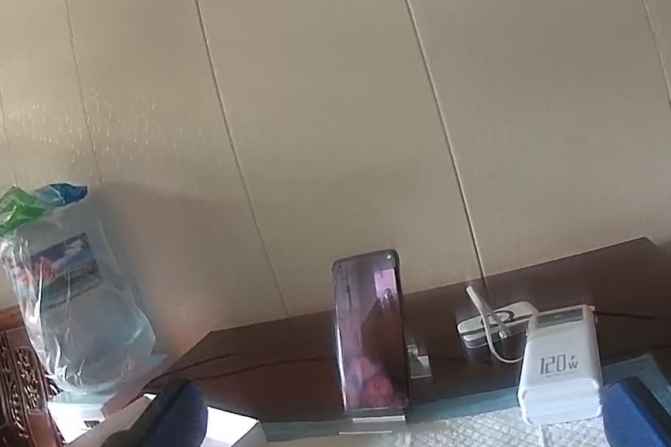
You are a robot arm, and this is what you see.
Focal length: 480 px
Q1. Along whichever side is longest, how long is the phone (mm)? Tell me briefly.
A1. Roughly 156 millimetres.

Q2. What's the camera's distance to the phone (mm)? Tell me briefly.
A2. Roughly 444 millimetres.

